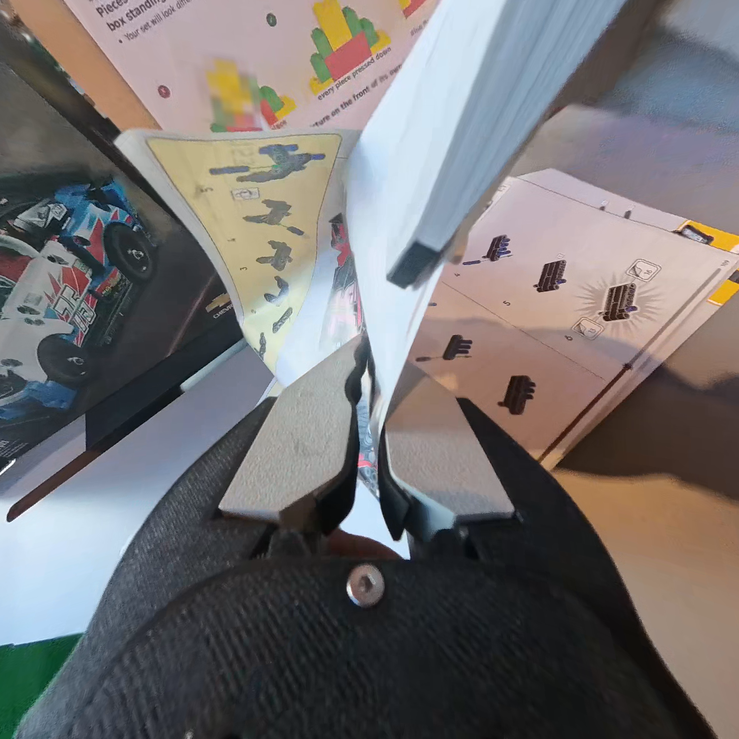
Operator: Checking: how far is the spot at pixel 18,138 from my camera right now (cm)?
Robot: 19.8 cm
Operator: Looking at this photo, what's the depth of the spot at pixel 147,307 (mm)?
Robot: 319 mm
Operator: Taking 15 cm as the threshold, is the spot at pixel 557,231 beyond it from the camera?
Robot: yes
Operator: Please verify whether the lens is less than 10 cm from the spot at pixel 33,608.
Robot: no
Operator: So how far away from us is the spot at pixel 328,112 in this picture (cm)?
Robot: 23.4 cm
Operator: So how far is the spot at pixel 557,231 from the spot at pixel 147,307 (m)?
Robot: 0.395 m
